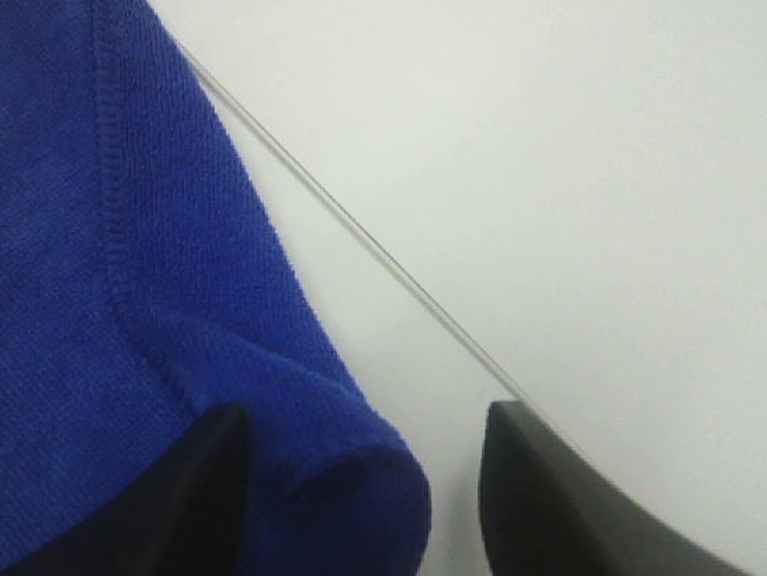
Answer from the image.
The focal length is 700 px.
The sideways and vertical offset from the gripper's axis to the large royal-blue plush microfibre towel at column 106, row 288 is 57 mm to the left and 12 mm up.
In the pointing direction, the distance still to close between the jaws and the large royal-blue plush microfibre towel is 47 mm.
